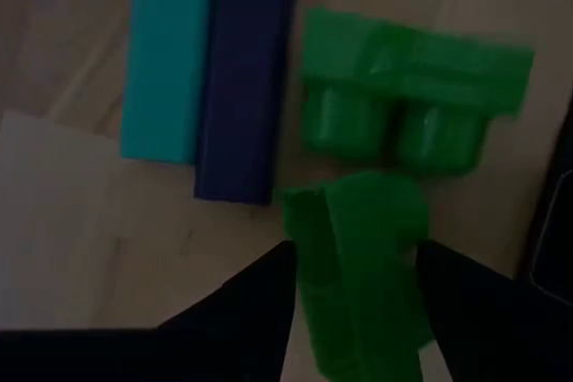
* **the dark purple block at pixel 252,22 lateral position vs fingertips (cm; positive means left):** 3.5
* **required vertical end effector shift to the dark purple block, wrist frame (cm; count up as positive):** 6.9
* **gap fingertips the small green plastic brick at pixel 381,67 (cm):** 5.6
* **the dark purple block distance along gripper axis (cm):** 2.5
